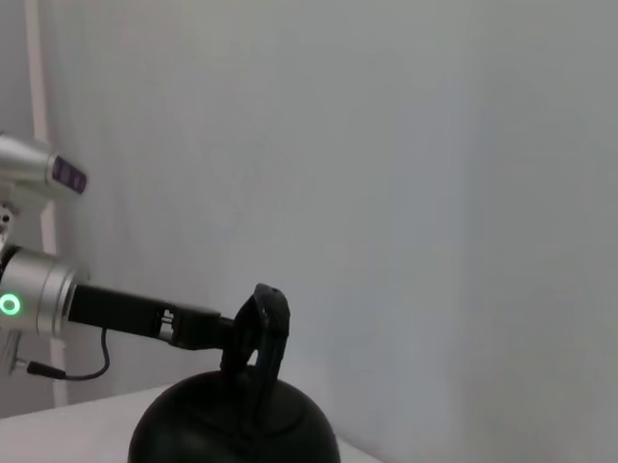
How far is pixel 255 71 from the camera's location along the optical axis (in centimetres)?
73.2

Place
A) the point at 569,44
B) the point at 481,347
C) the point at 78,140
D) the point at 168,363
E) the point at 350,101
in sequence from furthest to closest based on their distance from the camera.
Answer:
1. the point at 78,140
2. the point at 168,363
3. the point at 350,101
4. the point at 481,347
5. the point at 569,44

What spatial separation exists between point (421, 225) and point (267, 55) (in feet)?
0.925

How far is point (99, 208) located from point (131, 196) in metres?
0.154

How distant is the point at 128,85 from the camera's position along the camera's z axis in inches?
40.18

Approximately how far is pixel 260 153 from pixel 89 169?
22.71 inches

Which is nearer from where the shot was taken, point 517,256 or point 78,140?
point 517,256

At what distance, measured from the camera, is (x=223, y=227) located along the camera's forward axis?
83.0 centimetres

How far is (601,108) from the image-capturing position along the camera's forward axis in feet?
1.379

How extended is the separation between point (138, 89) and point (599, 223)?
2.457 ft

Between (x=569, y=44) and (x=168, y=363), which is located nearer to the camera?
(x=569, y=44)

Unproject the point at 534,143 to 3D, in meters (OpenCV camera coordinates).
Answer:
(0.158, -0.062, 0.460)

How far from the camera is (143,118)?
98.7 cm

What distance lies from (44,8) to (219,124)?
0.726 m

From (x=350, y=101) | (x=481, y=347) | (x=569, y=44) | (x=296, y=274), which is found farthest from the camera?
(x=296, y=274)

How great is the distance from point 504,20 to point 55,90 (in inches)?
42.29

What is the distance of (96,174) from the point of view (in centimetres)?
117.9

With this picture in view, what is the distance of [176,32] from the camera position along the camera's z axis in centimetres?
87.5

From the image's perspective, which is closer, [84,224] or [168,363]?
[168,363]

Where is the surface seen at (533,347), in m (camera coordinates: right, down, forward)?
(0.163, 0.084, 0.478)

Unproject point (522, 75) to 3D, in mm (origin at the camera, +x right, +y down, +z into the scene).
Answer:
(151, -110, 463)

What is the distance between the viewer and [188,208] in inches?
35.38

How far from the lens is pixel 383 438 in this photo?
621mm
